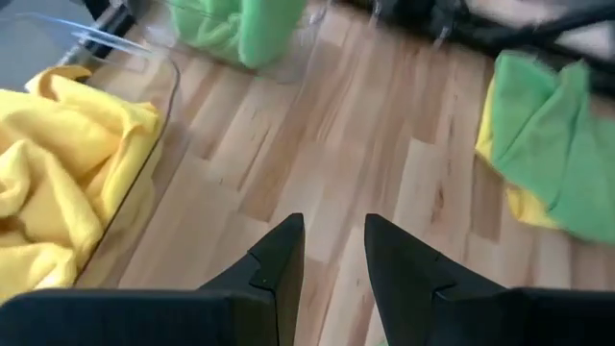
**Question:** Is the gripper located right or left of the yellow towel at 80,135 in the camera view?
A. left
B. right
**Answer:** B.

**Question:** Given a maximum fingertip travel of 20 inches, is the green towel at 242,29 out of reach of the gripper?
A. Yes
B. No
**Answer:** B.

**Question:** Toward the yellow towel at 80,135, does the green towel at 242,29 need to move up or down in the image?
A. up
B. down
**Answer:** B.

